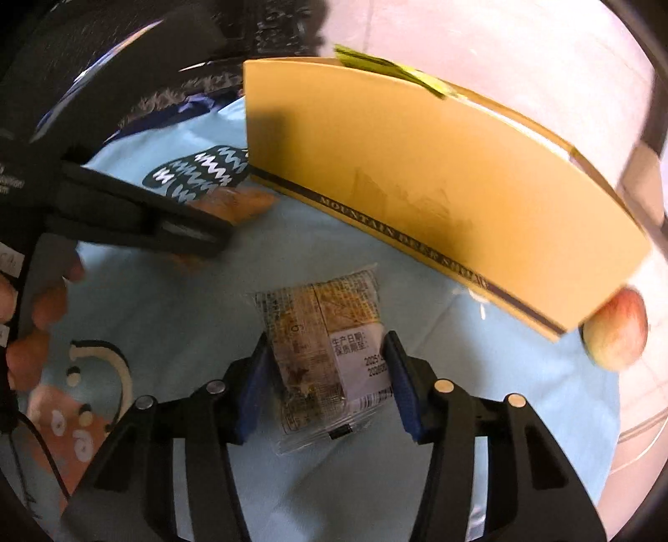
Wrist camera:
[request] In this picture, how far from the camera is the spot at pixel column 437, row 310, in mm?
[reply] 163 mm
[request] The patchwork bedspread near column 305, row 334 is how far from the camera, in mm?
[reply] Not found
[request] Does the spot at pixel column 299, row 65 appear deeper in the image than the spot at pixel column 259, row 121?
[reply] No
